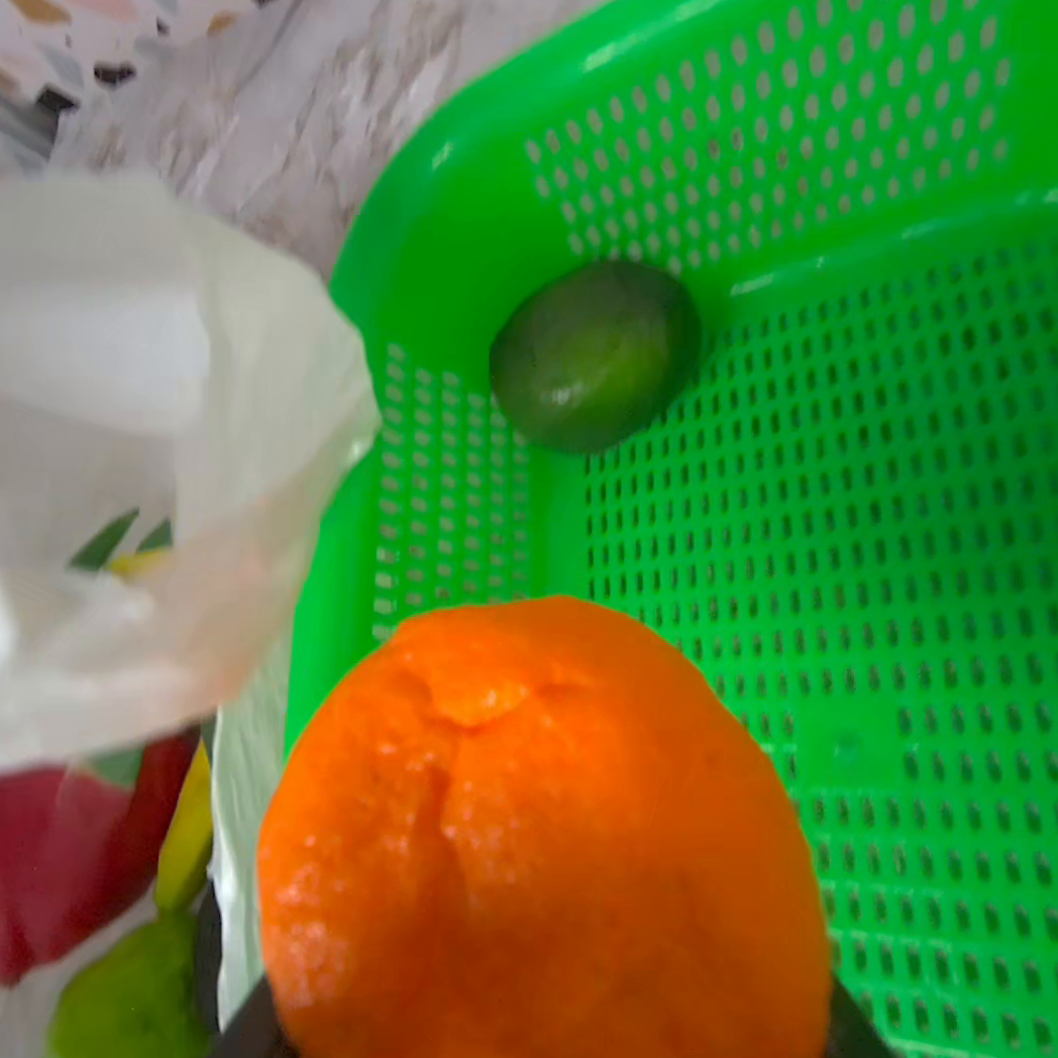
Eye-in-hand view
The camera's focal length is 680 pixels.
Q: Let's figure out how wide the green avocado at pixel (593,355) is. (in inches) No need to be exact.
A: Approximately 3 inches.
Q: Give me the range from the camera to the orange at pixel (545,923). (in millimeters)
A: Approximately 60 millimeters.
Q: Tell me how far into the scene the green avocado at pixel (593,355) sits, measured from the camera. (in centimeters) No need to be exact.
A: Approximately 22 centimeters.
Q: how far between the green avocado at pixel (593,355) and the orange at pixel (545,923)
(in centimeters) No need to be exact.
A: Approximately 18 centimeters.
